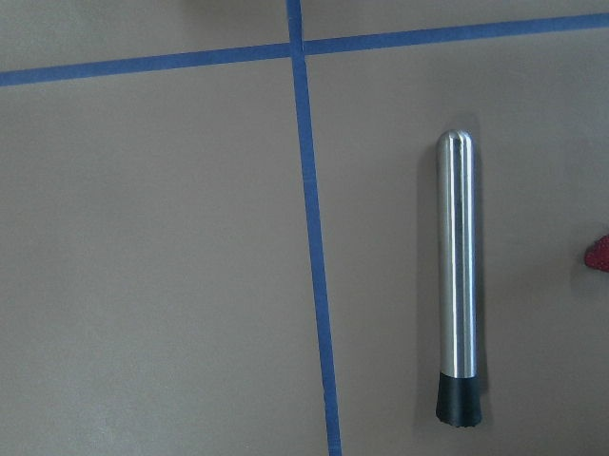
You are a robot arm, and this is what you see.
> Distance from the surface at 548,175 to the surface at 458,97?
8.7 cm
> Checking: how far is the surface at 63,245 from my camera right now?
32.6 cm
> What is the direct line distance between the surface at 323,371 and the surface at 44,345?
21.2 cm
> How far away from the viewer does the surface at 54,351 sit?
33.5 cm
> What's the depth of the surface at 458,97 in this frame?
31.4 cm
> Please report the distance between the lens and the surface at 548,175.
32.0 cm
